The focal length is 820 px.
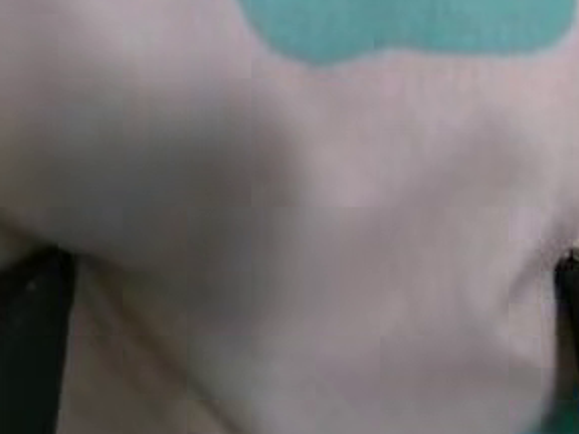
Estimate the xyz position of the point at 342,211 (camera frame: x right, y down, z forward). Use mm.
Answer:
(6, -1, 90)

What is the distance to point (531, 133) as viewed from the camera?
95 millimetres

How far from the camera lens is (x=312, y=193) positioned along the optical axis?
88mm

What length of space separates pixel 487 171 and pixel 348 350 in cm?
2.6

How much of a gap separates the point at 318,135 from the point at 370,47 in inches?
0.43

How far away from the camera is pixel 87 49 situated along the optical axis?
0.08 metres

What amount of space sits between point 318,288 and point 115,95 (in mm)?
32

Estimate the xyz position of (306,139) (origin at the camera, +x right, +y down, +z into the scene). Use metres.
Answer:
(0.002, -0.008, 0.085)

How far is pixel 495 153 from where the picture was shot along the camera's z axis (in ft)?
0.31

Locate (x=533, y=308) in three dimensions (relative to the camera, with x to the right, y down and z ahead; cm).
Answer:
(2.9, 1.1, 10.0)

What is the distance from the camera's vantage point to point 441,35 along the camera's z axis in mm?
88

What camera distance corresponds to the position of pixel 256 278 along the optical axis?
0.09 meters

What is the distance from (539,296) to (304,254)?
3.0 cm

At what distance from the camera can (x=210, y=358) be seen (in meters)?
0.09

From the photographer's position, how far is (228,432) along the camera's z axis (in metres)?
0.09

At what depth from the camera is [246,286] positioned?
93 mm

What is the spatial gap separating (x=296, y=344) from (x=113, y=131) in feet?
0.11
